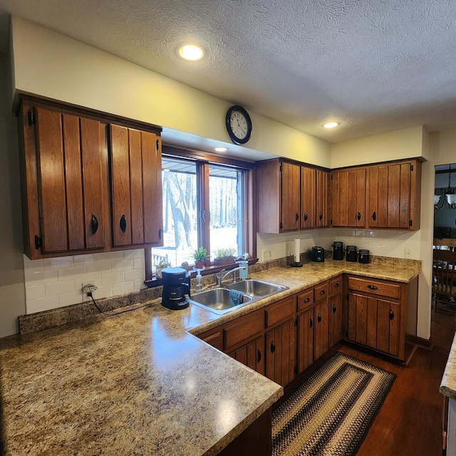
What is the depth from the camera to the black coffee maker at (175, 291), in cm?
185.3
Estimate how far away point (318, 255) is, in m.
3.46
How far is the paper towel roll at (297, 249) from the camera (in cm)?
320.3
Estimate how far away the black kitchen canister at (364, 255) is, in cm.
333.2
